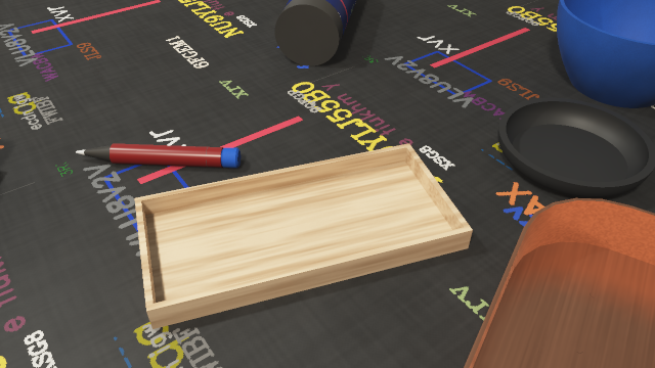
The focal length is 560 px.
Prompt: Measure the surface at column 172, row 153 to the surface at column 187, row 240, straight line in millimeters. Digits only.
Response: 61

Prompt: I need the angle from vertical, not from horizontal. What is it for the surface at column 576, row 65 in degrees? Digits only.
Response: 24

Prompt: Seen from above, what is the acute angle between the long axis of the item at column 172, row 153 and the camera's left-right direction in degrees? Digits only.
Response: 3

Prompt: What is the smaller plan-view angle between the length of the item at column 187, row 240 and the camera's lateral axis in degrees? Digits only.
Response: 18

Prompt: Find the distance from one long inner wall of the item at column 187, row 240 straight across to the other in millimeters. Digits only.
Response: 64

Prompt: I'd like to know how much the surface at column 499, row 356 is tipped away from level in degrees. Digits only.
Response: 0

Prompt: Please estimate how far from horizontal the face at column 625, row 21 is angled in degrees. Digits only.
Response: 68

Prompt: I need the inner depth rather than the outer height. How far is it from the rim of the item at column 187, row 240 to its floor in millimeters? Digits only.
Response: 10

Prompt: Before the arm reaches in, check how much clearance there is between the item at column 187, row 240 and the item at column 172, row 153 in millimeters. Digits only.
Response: 19

